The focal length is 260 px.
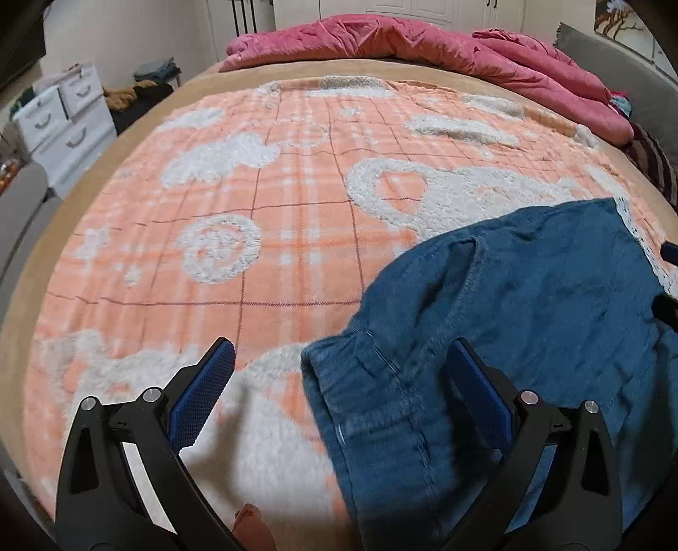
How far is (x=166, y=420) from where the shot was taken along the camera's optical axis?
5.6 cm

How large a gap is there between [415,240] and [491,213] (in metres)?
0.090

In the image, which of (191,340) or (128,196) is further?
(128,196)

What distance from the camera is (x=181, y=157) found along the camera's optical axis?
256 mm

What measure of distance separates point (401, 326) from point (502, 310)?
6.3 centimetres

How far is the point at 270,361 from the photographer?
0.134 metres

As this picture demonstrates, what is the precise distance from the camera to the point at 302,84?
1.229 ft

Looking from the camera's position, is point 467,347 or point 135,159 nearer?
point 467,347

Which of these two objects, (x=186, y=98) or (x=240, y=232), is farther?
(x=186, y=98)

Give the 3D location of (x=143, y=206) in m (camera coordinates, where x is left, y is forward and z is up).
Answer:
(0.200, 0.207, 0.065)

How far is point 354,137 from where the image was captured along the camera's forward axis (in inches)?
10.45

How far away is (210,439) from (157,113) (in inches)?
26.15

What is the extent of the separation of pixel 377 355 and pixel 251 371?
6.9 cm

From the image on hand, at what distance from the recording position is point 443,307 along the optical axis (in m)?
0.133

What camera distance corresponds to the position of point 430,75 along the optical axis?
1.732ft

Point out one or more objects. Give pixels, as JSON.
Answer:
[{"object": "grey headboard", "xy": [615, 64]}]

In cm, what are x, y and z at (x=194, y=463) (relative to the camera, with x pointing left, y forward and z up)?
(7.6, 9.4, -10.2)

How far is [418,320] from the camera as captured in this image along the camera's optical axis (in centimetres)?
12.5
